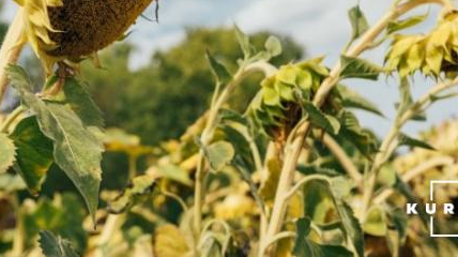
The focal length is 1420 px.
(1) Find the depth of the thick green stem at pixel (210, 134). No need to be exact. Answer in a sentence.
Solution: In this image, the depth of the thick green stem at pixel (210, 134) is roughly 2.0 m.
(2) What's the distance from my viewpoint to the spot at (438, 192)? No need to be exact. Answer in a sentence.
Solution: The range from the camera to the spot at (438, 192) is 2.5 m.
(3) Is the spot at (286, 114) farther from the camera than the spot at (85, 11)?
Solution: yes
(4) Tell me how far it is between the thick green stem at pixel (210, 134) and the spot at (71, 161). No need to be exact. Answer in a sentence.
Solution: The vector from the thick green stem at pixel (210, 134) to the spot at (71, 161) has a length of 0.6 m.
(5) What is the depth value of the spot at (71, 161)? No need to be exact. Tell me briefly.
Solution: The depth of the spot at (71, 161) is 1.4 m.
